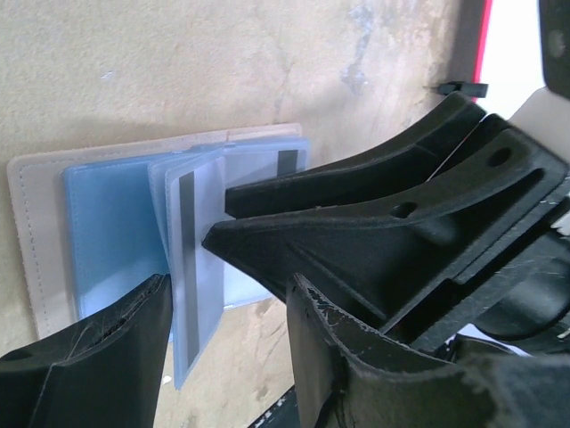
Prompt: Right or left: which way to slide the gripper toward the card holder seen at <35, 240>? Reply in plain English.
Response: From the hand's current position, the card holder seen at <35, 240> is to the left.

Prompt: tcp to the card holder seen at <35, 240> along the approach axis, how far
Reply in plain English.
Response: The approach depth from the fingertips to the card holder seen at <35, 240> is about 0.007 m.

